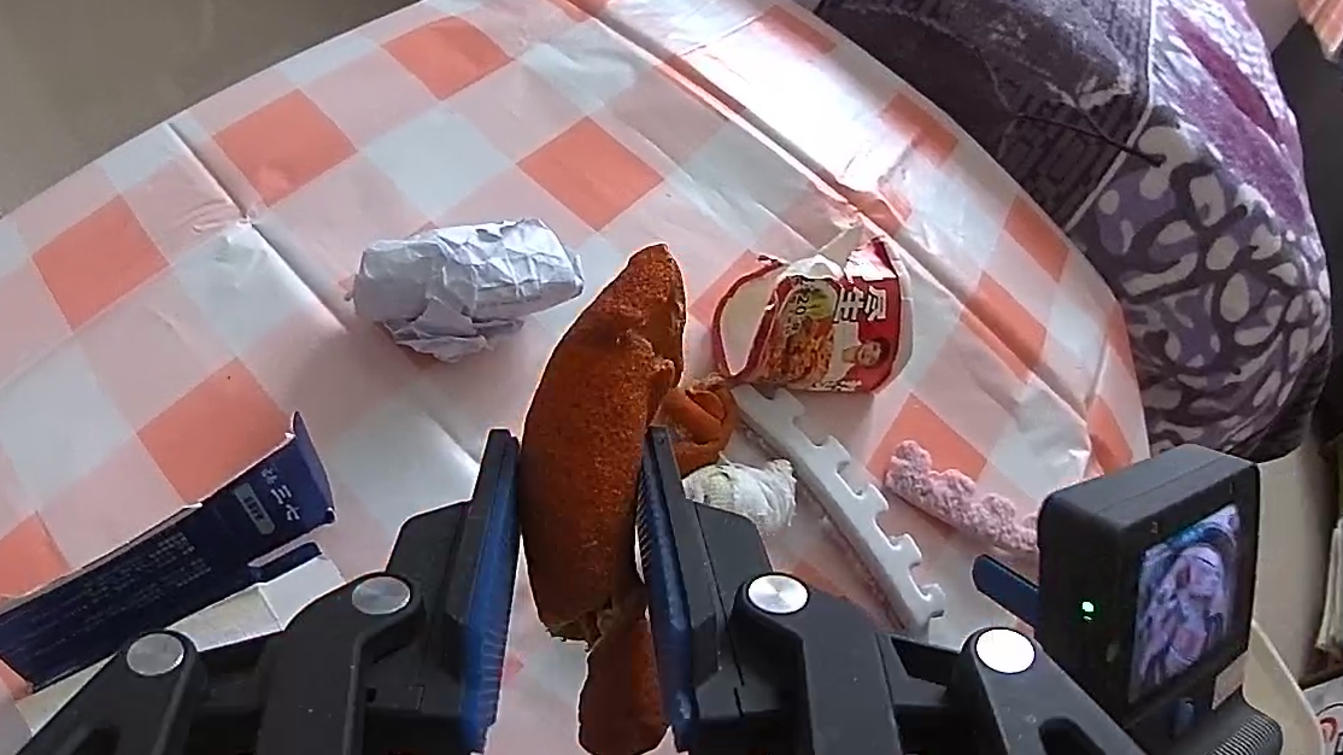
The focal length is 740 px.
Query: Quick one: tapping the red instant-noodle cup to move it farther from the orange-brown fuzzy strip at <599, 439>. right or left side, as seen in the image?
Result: left
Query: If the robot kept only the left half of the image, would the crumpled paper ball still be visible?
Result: yes
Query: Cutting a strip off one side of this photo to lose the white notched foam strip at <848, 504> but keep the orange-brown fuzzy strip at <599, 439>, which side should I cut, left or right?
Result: right
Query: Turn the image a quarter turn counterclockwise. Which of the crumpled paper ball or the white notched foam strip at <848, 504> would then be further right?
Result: the white notched foam strip
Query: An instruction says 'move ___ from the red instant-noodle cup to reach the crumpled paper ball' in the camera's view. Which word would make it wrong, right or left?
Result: right
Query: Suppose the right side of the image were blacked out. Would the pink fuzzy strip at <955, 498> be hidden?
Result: yes
